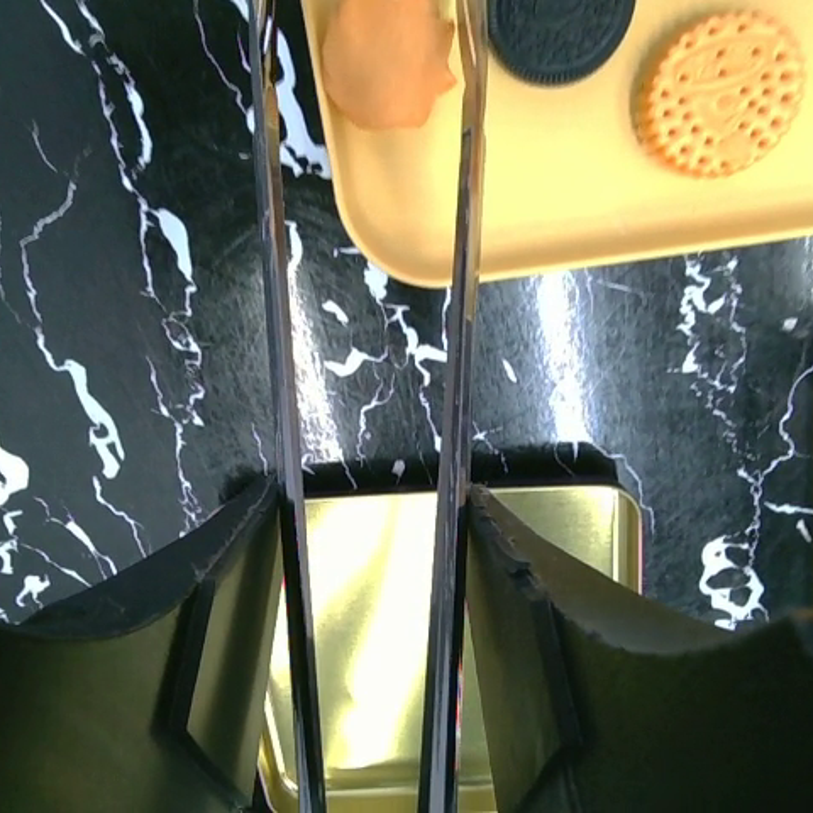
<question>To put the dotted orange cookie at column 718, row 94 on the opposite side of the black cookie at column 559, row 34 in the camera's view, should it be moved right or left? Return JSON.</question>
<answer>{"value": "left"}</answer>
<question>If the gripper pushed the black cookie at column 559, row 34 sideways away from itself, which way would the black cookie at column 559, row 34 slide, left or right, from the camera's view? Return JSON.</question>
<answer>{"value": "right"}</answer>
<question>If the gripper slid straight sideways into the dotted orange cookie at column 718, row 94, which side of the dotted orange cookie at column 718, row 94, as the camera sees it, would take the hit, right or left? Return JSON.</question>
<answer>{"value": "left"}</answer>
